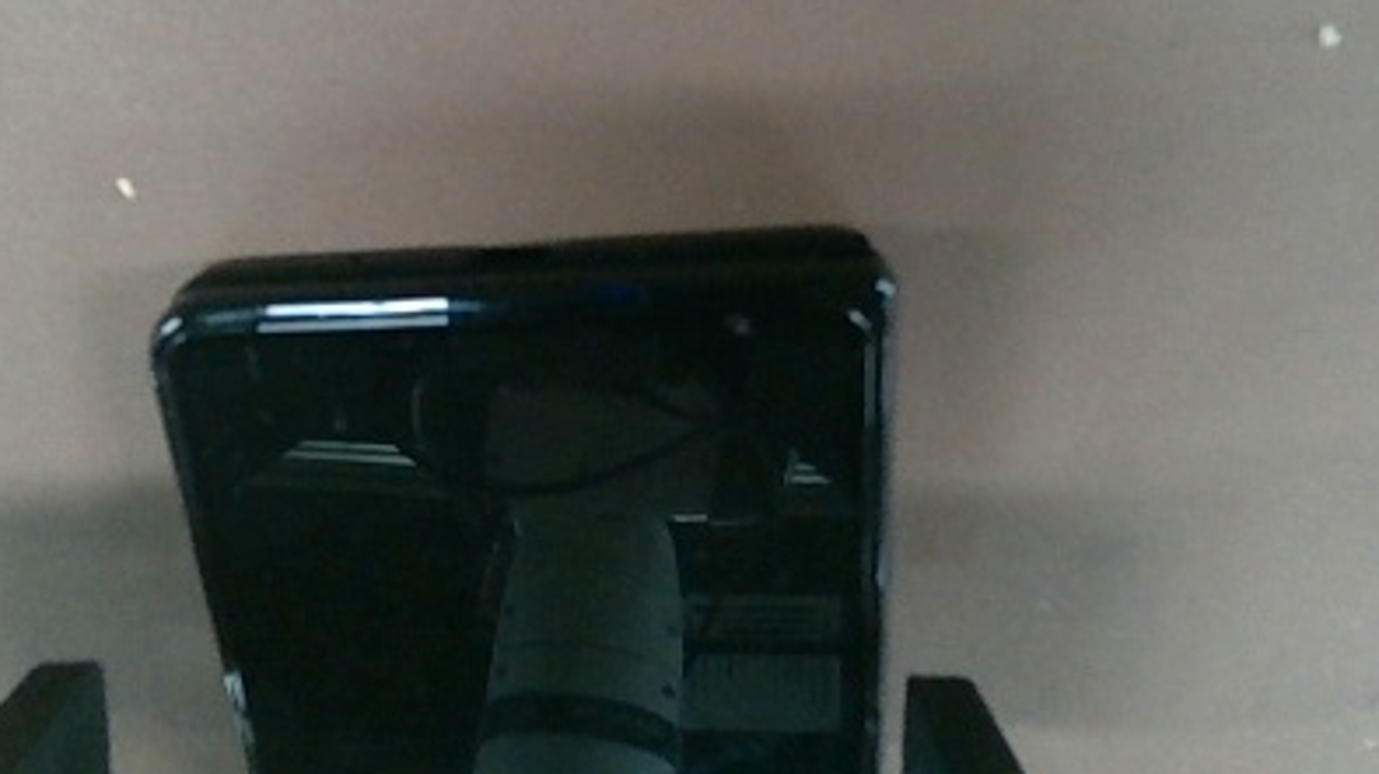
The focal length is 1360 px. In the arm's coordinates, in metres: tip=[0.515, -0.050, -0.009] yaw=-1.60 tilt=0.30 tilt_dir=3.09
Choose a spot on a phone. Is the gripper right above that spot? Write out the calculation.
Phone: pixel (540, 506)
Where the gripper would land: (518, 705)
Offset right in the picture ≈ 0.005 m
Offset up in the picture ≈ 0.038 m
Picture right, in the arm's axes = (cos(yaw), sin(yaw)) = (cos(-1.60), sin(-1.60)) = (-0.029, -1.000)
Picture up, in the arm's axes = (-sin(yaw), cos(yaw)) = (1.000, -0.029)
Move = offset right * picture right + offset up * picture up = 0.005 * (-0.029, -1.000) + 0.038 * (1.000, -0.029) = (0.038, -0.006) m
Target = tip + move = (0.515, -0.050) + (0.038, -0.006) = (0.553, -0.056) m
Distance to move = sqrt(0.038^2 + (-0.006)^2) = 0.038 m
Lined up (within 0.02 m)? 0.038 >= 0.02, so no
